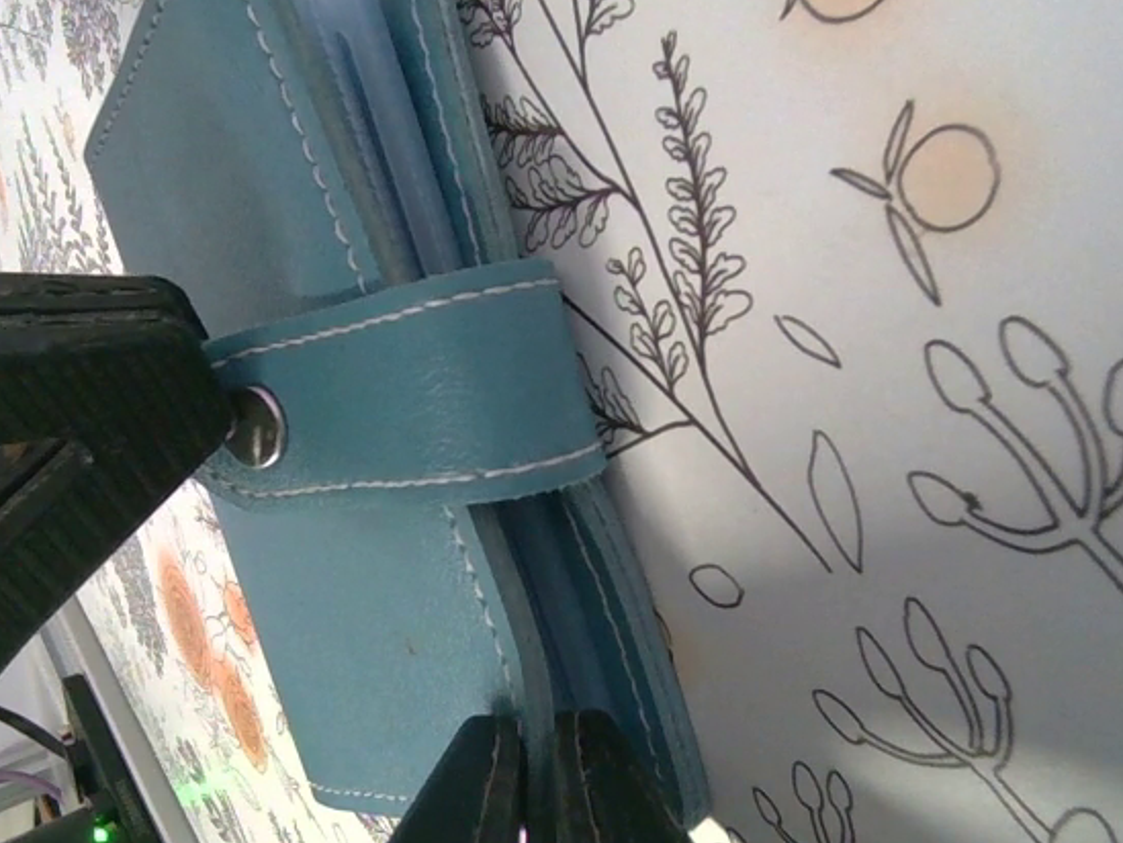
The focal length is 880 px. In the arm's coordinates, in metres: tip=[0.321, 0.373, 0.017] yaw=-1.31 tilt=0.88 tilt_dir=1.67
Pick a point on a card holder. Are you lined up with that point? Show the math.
Card holder: at (436, 567)
Going straight down, the gripper lands at: (619, 719)
Offset right in the image ≈ -0.009 m
Offset up in the image ≈ 0.021 m
Image right, in the arm's axes = (cos(yaw), sin(yaw)) = (cos(-1.31), sin(-1.31)) = (0.258, -0.966)
Image up, in the arm's axes = (-sin(yaw), cos(yaw)) = (0.966, 0.258)
Move = offset right * image right + offset up * image up = -0.009 * (0.258, -0.966) + 0.021 * (0.966, 0.258) = (0.018, 0.014) m
Goal = tip + move = (0.321, 0.373) + (0.018, 0.014) = (0.339, 0.387) m
Length of the move = sqrt(0.018^2 + 0.014^2) = 0.023 m
Lined up (within 0.02 m)? 0.023 >= 0.02, so no
